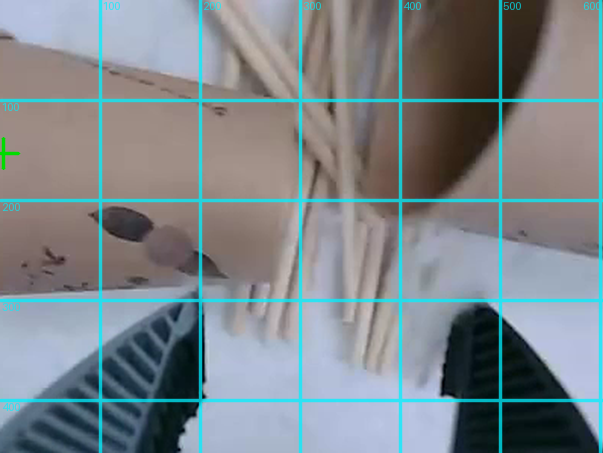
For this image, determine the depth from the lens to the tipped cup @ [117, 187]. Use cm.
16.9

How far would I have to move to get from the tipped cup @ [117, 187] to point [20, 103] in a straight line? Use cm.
3.1

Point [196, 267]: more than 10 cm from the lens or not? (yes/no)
yes

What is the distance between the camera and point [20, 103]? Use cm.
15.9

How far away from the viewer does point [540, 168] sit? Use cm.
15.5

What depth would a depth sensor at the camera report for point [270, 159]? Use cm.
17.8

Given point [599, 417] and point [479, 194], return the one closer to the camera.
point [479, 194]

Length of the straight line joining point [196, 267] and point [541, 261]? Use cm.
12.4

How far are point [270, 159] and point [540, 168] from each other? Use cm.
6.5

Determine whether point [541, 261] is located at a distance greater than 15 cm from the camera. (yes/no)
yes

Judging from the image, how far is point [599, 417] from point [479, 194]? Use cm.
14.3

